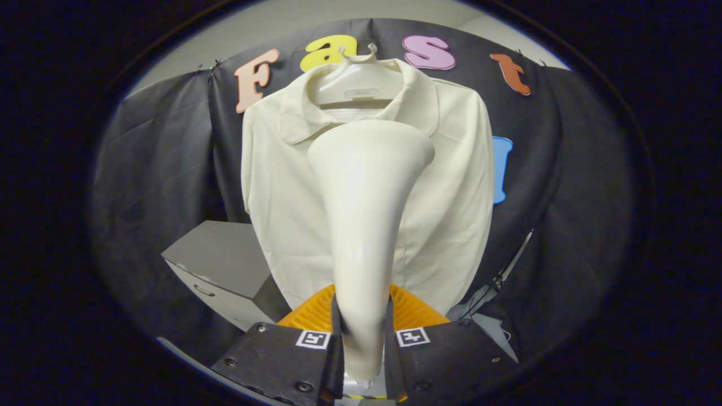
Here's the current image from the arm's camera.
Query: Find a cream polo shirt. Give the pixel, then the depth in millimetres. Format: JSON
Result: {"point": [451, 186], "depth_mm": 222}
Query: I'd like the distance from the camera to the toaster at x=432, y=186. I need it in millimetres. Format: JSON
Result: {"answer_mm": null}
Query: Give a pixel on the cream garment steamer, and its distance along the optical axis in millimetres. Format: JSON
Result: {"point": [365, 225], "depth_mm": 96}
